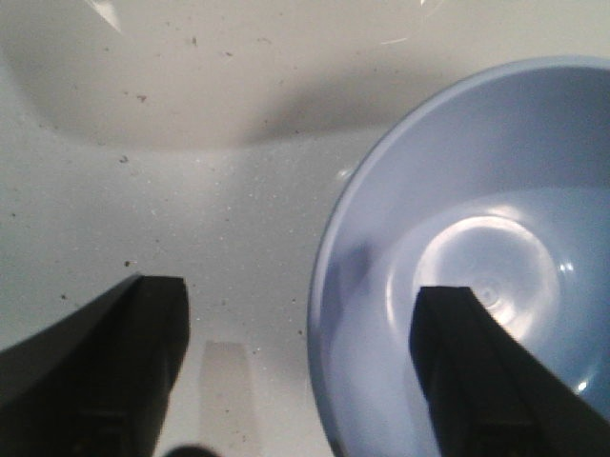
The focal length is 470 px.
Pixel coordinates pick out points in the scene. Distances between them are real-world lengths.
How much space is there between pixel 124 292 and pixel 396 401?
3.66 inches

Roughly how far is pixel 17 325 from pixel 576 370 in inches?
7.56

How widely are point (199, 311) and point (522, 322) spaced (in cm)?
11.6

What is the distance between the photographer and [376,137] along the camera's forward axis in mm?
172

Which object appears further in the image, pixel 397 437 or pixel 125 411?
pixel 397 437

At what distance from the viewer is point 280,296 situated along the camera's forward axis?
167 mm

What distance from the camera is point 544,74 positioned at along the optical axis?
115 mm

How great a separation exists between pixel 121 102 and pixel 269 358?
10.5 centimetres

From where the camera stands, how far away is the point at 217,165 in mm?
168

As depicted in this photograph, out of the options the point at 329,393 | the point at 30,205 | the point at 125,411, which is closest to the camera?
the point at 125,411

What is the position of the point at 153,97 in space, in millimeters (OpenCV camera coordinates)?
(-54, -39, 168)

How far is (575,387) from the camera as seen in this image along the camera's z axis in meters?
0.161

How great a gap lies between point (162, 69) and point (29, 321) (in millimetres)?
99

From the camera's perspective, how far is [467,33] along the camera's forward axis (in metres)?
0.176

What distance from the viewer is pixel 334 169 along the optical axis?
0.170m

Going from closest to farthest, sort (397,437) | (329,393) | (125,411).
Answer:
(125,411) → (329,393) → (397,437)

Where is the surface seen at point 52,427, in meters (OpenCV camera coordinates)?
(-0.037, 0.032, 0.069)

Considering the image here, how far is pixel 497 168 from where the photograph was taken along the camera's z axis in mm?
155

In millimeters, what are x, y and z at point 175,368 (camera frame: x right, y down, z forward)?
(-28, 35, 101)

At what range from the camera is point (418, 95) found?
174mm

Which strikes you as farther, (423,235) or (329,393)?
(423,235)

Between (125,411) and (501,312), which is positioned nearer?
(125,411)

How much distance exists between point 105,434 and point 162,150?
0.112 meters
